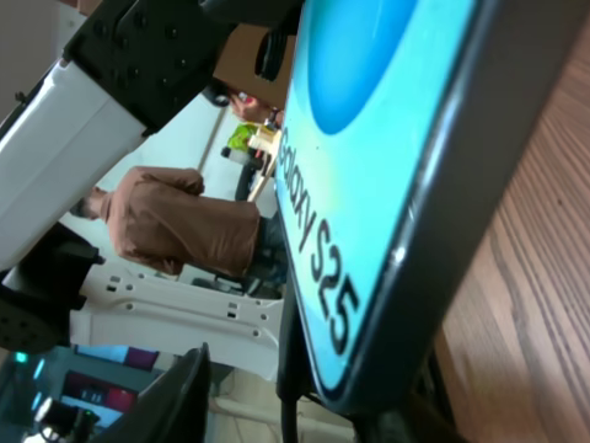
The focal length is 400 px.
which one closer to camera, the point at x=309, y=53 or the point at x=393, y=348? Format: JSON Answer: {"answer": "point at x=393, y=348"}
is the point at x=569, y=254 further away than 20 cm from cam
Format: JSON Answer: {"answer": true}
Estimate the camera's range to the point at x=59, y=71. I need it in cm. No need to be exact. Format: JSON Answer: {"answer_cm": 20}
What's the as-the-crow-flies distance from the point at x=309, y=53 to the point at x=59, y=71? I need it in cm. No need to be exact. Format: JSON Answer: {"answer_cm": 19}
